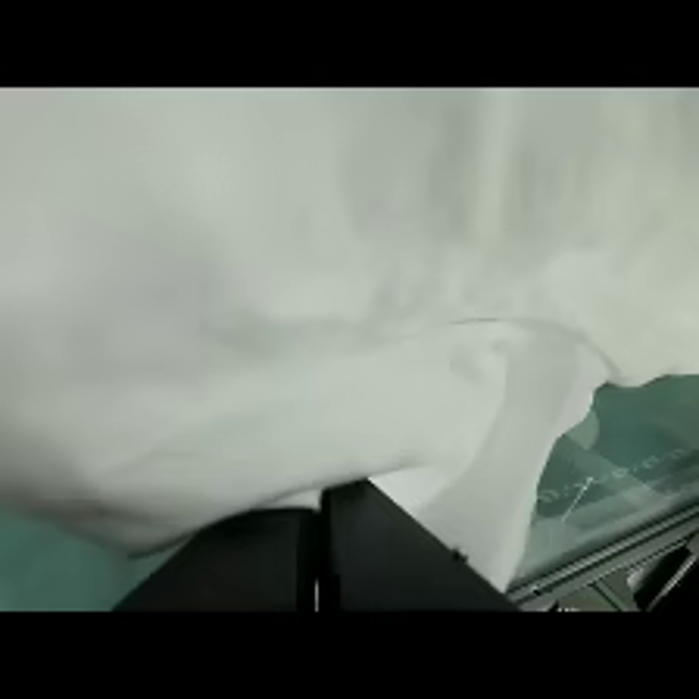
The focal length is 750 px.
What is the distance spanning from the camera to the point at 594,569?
0.454 metres

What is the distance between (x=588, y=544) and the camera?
16.97 inches

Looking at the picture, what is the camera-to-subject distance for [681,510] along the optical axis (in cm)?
53.2

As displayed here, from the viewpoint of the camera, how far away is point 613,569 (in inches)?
18.28

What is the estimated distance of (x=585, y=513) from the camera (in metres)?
0.389
